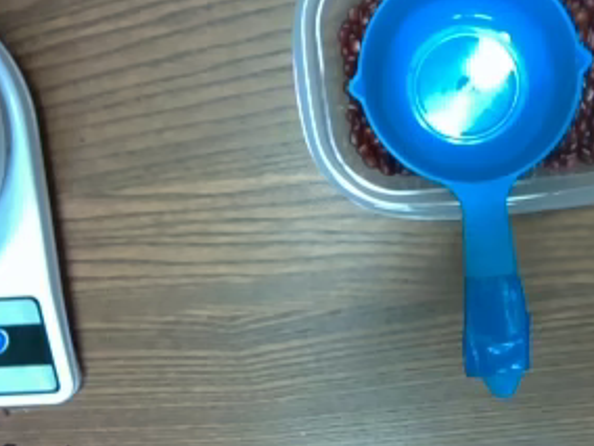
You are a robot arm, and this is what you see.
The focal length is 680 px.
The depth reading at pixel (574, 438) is 33.8 centimeters.
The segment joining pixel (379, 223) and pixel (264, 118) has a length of 7.9 centimeters.
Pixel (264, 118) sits 35.6 centimeters from the camera.
